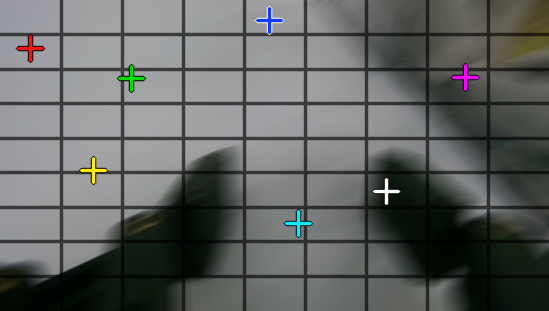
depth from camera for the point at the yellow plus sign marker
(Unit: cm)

12.1

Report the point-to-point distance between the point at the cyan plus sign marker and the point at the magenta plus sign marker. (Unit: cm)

8.7

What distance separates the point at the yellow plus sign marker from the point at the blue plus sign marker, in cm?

12.8

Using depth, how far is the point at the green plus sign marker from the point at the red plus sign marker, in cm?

7.1

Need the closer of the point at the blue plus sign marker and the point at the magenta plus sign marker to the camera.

point at the magenta plus sign marker

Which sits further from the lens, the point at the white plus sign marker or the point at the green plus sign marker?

point at the green plus sign marker

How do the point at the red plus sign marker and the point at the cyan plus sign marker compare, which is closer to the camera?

point at the cyan plus sign marker

